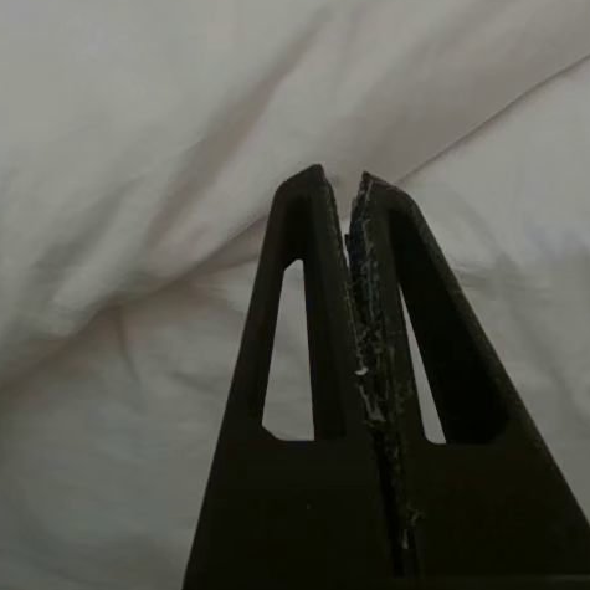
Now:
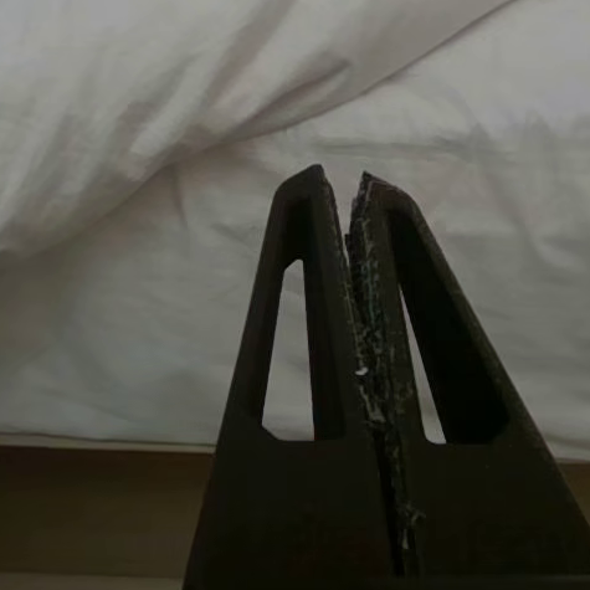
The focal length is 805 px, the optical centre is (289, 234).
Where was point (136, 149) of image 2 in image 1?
[60, 300]
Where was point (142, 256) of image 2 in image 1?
[83, 408]
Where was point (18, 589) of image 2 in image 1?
out of view
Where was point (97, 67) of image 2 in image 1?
[5, 200]
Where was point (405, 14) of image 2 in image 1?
[409, 114]
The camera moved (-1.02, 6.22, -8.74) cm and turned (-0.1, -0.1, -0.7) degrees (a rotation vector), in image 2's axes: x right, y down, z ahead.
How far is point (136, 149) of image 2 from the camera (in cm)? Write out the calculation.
In image 1: (60, 300)
Lens distortion: small
Corrected for the turn = (60, 300) rotated by (0.1, 0.1, 0.7) degrees = (61, 296)
Disparity in y = 296 − 149 = 147 px
Pixels from centre = 296 − 234 = 62 px
Depth = (focal length × move down − pixels from centre × move ahead) / disparity = (805 × 6.22 − 62 × (-8.74)) / 147 = (5007.1 − (-541.88)) / 147 = 5548.98 / 147 = 37.7 cm
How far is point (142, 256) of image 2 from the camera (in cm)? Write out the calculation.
In image 1: (83, 408)
Lens distortion: small
Corrected for the turn = (83, 408) rotated by (0.1, 0.1, 0.7) degrees = (82, 404)
Disparity in y = 404 − 256 = 148 px
Pixels from centre = 404 − 234 = 170 px
Depth = (focal length × move down − pixels from centre × move ahead) / disparity = (805 × 6.22 − 170 × (-8.74)) / 148 = (5007.1 − (-1485.8)) / 148 = 6492.9 / 148 = 43.9 cm
